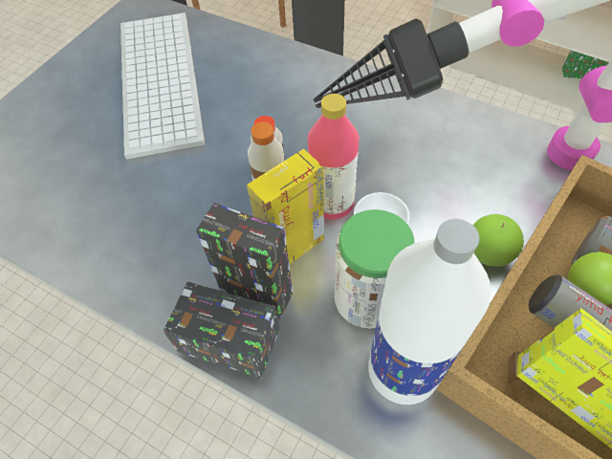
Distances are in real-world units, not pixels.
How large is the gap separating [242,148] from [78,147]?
27.7 cm

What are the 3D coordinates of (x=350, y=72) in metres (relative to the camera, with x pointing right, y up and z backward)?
(0.060, 0.213, -0.686)

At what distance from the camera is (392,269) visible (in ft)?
1.43

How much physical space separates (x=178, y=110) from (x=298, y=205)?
36.8 centimetres

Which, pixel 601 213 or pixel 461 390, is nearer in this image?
pixel 461 390

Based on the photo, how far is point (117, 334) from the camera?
159.5 centimetres

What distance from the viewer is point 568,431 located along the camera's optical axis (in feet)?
1.90

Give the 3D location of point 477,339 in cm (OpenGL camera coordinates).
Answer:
(19.3, -12.4, -56.8)

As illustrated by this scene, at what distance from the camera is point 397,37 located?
65.4 centimetres

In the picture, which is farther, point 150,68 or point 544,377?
point 150,68

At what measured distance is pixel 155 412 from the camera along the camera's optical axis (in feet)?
4.79

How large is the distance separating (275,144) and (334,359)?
0.29 meters

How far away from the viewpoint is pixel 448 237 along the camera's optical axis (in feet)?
1.20

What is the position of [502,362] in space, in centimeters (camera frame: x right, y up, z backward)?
(24.3, -16.5, -62.5)

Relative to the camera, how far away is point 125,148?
826 millimetres

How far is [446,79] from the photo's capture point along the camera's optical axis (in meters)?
2.17

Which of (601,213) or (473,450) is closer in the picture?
(473,450)

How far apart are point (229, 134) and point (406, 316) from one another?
540 mm

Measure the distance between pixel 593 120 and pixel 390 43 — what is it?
0.991 ft

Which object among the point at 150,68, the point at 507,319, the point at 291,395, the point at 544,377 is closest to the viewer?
the point at 544,377

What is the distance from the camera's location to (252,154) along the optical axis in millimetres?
687

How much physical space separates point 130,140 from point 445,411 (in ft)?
2.06

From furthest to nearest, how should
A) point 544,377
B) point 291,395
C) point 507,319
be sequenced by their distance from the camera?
point 507,319 → point 291,395 → point 544,377
